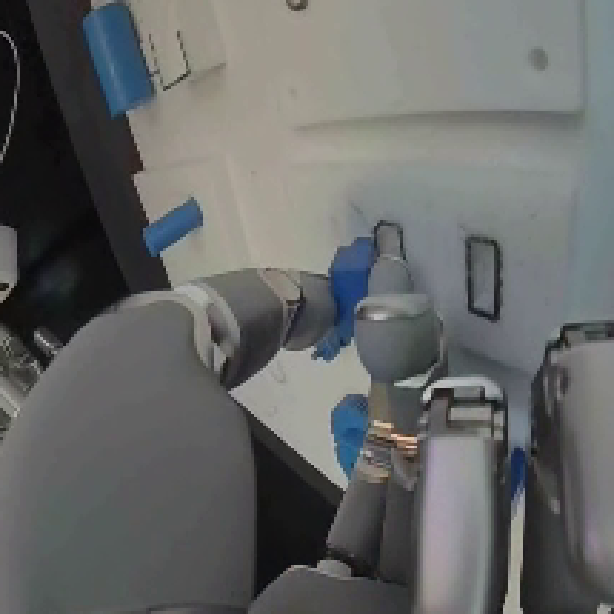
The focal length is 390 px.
How far are the surface at (x=589, y=301) and the surface at (x=418, y=92) from each other?
7.1 centimetres.
How far are the surface at (x=147, y=81) and the surface at (x=227, y=227) from each other?
10.1 centimetres.
How far are the surface at (x=344, y=444) and the surface at (x=555, y=15) from each other?
19.2 centimetres.
Is the distance from the camera to the surface at (x=589, y=301) greater than the distance to the surface at (x=181, y=87)?
Nope.
How far does the camera sit from the surface at (x=344, y=444)?
21.7 centimetres.
What's the camera's distance to the surface at (x=418, y=92)?
10.6 centimetres.
